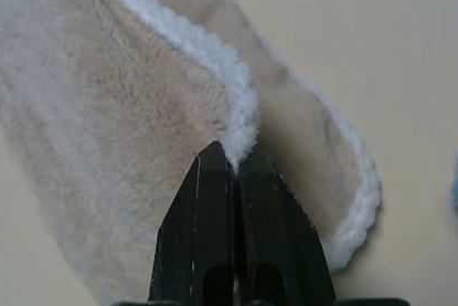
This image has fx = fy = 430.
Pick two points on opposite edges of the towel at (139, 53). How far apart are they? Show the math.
True size ≈ 13.2 cm
Edges: (0, 123), (236, 6)
Size in the image = √((236 − 0)² + (123 − 6)²) = 263 px
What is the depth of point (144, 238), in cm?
14.9
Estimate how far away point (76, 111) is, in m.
0.177
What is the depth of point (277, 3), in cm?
22.9
